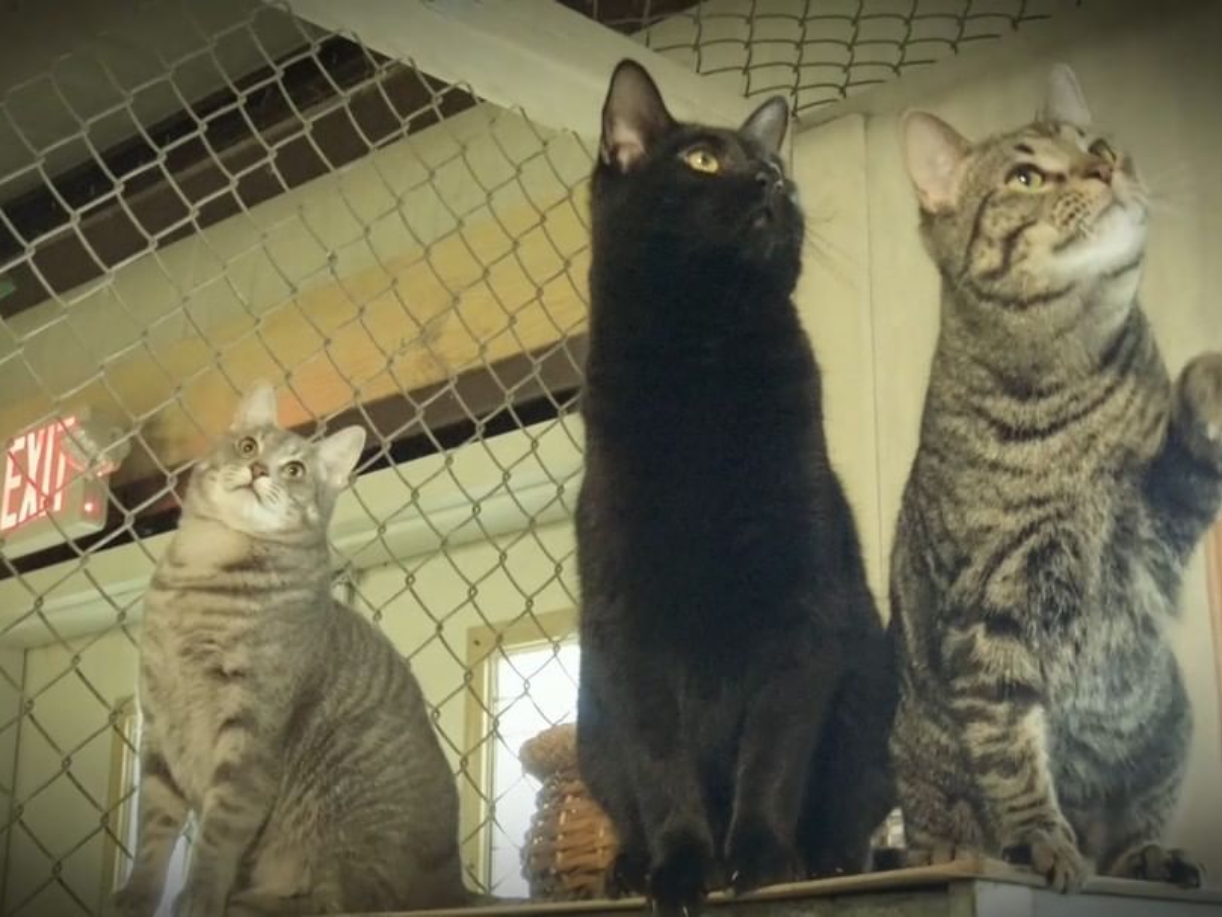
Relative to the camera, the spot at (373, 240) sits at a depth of 5.3 ft.
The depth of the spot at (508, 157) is 5.5 ft.
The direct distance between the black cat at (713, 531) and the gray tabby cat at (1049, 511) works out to 0.6 ft.
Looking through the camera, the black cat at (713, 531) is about 4.6 ft away.
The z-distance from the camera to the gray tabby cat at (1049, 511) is 4.6 ft.
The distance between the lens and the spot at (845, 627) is 4.6 ft.
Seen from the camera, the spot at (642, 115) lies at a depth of 4.9 ft.
